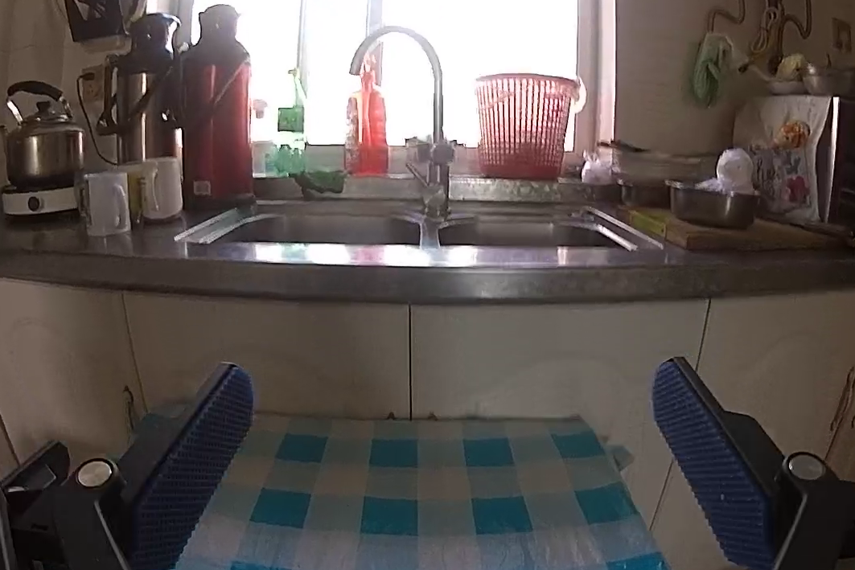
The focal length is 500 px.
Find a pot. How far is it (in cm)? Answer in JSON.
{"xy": [44, 142], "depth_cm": 73.6}
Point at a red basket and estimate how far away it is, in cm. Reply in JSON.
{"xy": [527, 109], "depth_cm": 100.2}
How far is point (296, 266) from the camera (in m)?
0.550
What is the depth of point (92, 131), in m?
0.932
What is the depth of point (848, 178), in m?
0.748
